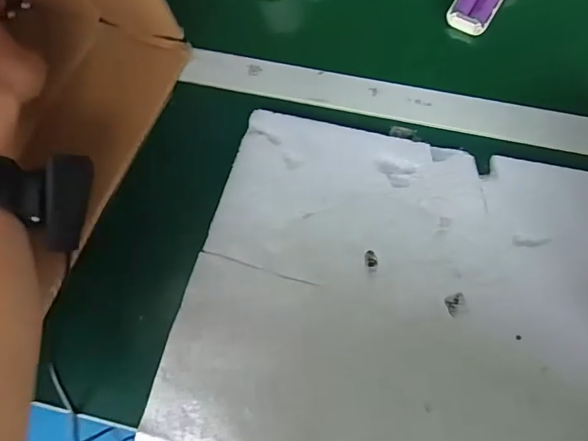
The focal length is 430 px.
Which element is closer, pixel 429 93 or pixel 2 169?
pixel 2 169

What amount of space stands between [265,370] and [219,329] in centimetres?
4.7

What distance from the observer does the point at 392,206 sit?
1.181 feet

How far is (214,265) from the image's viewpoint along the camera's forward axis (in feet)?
1.189

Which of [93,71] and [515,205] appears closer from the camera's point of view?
[515,205]

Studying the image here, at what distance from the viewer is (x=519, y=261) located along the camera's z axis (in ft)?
1.094

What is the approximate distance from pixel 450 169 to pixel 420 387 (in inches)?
7.05

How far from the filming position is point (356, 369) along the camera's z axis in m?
0.332

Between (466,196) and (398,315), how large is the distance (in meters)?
0.117

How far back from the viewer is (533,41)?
670mm

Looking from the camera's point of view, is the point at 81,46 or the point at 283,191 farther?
the point at 81,46

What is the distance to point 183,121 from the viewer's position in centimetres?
41.5

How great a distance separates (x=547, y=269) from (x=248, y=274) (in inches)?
9.52

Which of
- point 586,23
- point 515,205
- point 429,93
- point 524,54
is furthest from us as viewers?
point 524,54

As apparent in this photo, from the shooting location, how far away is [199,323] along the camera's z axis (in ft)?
1.158

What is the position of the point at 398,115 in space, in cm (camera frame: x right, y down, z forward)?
(10.3, -10.2, 39.8)

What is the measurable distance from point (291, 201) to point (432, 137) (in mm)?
145

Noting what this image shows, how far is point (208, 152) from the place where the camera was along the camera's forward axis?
15.64 inches

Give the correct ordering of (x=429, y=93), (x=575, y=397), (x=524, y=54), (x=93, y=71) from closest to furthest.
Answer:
(x=575, y=397) → (x=429, y=93) → (x=93, y=71) → (x=524, y=54)

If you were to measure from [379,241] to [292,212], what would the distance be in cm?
7.8

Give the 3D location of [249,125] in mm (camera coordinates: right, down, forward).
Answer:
(-40, -90, 399)

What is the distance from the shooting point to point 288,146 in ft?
1.265

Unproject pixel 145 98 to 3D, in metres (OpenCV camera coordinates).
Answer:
(-0.142, -0.121, 0.427)
